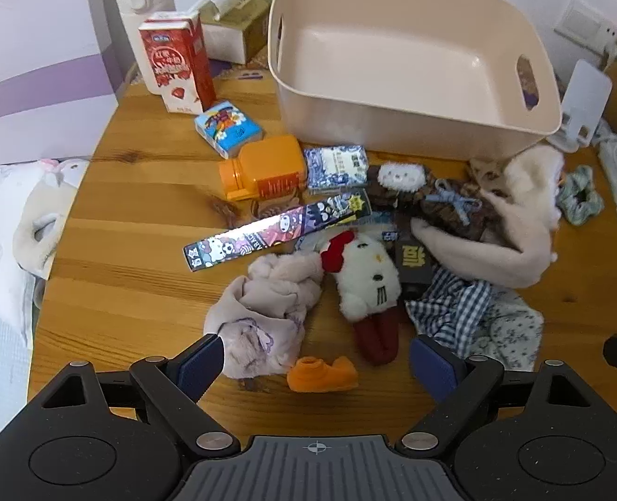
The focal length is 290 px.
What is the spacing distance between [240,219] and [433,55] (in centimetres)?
33.4

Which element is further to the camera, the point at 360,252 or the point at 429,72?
the point at 429,72

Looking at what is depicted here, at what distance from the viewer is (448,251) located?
0.189 m

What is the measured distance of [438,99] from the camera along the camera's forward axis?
288mm

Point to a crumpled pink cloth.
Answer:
(268,310)

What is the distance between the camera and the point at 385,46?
11.70 inches

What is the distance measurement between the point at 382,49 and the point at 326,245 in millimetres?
284

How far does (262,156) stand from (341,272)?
11.3 centimetres

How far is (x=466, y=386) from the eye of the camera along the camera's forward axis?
0.069 metres

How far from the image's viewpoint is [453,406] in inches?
2.42

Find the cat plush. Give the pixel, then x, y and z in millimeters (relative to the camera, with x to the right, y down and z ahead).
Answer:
(365, 277), at (40, 19, 196)

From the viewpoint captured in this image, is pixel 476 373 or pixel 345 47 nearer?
pixel 476 373

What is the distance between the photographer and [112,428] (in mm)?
48

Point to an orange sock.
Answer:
(321, 373)

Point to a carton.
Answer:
(177, 62)

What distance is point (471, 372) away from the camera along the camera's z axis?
0.076 m

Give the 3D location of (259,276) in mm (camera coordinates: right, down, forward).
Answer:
(-35, 18, 200)

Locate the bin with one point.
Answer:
(412, 123)

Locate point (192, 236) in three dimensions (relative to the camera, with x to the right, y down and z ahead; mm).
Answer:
(-101, -13, 236)

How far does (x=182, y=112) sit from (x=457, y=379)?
35.1 centimetres

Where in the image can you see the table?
[141,212]

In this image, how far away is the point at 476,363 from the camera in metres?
0.083
